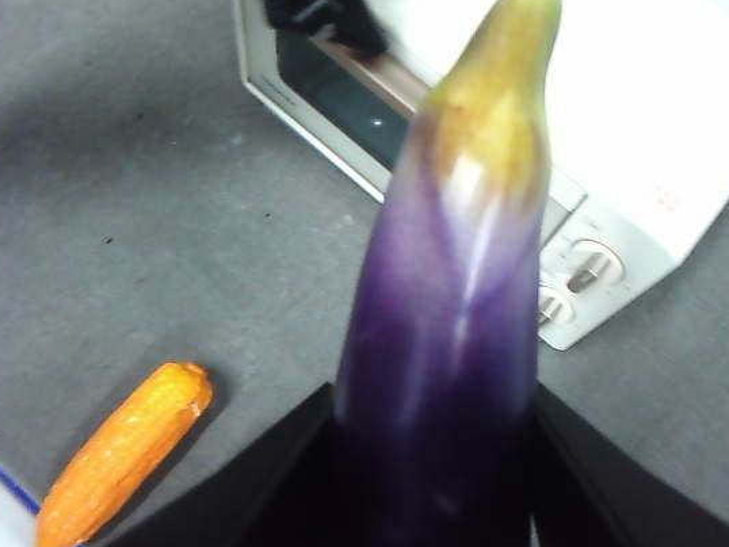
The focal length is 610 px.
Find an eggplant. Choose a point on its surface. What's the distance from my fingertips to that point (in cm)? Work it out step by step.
Where the fingertips would meet: at (430, 400), depth: about 12.3 cm
Eggplant: at (449, 339), depth: about 8.2 cm
Ahead = object depth - fingertip depth = 8.2 - 12.3 = -4.1 cm
Right of the fingertips: about 0.2 cm
Down from the fingertips: about -1.8 cm
Total distance = sqrt(ahead^2 + right^2 + down^2) = sqrt((-4.1)^2 + 0.2^2 + (-1.8)^2) = 4.5 cm
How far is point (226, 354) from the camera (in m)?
0.463
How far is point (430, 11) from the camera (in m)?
0.381
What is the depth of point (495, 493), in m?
0.086
